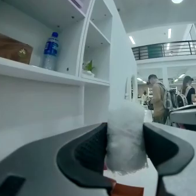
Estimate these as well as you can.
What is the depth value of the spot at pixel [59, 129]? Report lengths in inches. 22.9 in.
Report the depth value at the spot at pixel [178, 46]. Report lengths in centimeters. 246.9 cm.
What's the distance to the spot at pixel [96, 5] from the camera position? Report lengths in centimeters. 46.2 cm.
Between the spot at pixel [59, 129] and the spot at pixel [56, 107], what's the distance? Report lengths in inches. 5.8 in.
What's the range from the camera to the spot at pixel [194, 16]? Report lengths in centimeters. 129.6 cm.
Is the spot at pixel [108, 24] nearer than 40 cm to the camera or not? Nope.
